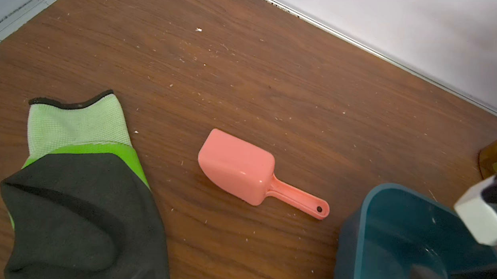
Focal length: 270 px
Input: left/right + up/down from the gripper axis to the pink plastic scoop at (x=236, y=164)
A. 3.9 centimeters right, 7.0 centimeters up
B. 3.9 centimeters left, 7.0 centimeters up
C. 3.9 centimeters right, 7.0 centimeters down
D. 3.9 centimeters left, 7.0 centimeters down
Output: D
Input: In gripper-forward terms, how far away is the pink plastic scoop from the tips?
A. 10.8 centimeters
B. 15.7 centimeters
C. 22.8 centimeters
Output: B
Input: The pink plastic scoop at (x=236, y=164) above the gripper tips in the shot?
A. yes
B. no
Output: A
